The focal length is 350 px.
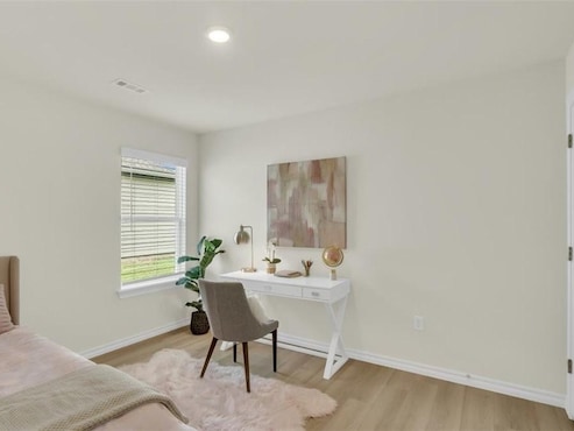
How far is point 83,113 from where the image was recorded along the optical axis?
3.20m

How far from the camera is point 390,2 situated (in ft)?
6.03

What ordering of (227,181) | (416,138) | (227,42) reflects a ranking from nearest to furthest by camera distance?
(227,42)
(416,138)
(227,181)

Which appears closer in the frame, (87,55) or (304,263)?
(87,55)

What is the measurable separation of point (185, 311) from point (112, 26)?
325 cm

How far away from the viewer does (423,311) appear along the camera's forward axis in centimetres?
305

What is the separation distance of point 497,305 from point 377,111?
6.22 feet

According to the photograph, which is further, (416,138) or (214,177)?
(214,177)

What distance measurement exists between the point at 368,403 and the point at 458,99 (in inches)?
96.7

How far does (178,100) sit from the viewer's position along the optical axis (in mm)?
3227

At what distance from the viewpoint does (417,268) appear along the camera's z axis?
3079mm

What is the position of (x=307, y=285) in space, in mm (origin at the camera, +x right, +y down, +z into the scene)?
(179, 616, 3081)

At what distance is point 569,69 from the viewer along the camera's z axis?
240cm

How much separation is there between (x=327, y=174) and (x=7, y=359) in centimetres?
280

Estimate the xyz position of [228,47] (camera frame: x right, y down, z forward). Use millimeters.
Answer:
(-379, -1087, 2250)

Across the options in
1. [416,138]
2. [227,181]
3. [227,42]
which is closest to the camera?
[227,42]

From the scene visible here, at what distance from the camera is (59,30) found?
202 cm

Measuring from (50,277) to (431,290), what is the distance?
328cm

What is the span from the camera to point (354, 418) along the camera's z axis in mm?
2343

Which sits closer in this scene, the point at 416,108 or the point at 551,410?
the point at 551,410

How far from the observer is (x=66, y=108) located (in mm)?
3075

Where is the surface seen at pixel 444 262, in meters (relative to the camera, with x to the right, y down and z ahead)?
(1.30, 0.39, 2.97)

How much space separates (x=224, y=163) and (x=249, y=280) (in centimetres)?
158
